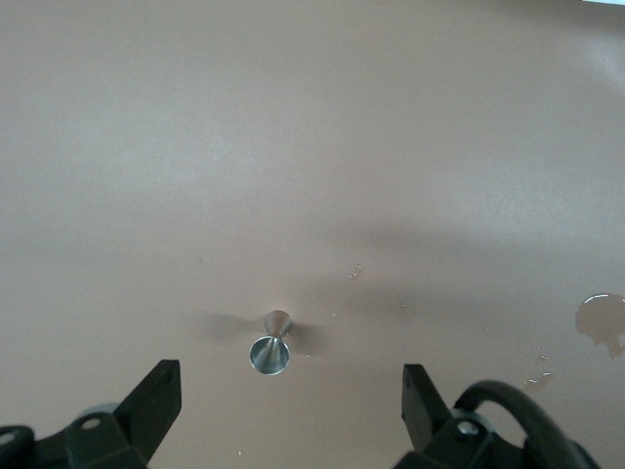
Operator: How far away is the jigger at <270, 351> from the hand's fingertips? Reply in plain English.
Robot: The straight-line distance between the gripper tips and the jigger at <270, 351> is 31.2 cm.
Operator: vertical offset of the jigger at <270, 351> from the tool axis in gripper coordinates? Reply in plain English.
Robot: In the tool frame, the vertical correction needed to align with the jigger at <270, 351> is 10.2 cm down.
